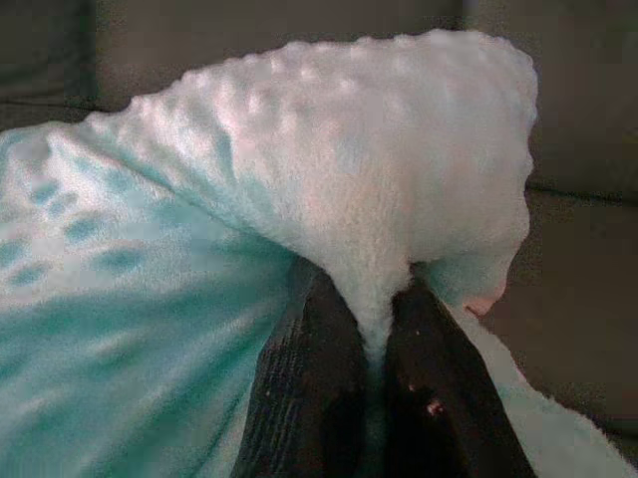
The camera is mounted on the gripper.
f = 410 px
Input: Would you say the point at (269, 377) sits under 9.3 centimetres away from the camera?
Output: Yes.
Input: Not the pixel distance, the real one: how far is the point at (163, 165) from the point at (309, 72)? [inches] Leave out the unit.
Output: 2.1
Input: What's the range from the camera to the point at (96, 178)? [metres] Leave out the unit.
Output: 0.122
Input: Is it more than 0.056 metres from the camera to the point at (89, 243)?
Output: Yes.
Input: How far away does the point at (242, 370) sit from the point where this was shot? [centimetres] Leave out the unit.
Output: 8.7
